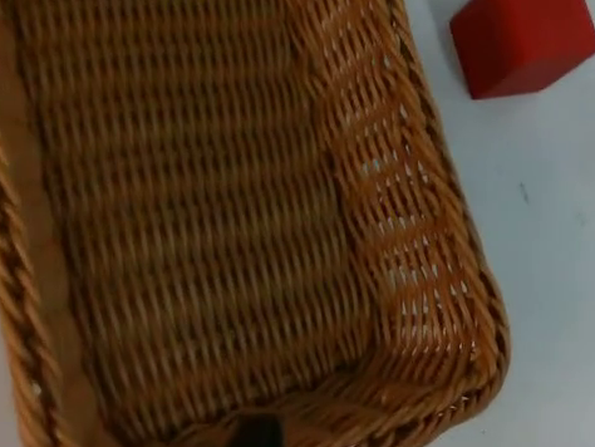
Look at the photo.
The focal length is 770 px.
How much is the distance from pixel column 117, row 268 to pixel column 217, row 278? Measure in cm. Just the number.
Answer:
4.2
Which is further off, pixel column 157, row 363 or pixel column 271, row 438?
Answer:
pixel column 157, row 363
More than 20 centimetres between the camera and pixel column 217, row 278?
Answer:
Yep.
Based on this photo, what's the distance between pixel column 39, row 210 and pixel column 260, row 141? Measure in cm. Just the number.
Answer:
10.8
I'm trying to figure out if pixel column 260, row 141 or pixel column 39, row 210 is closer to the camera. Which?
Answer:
pixel column 39, row 210
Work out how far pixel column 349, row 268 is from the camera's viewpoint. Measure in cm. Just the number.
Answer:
35.0
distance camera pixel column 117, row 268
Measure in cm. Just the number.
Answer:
31.0
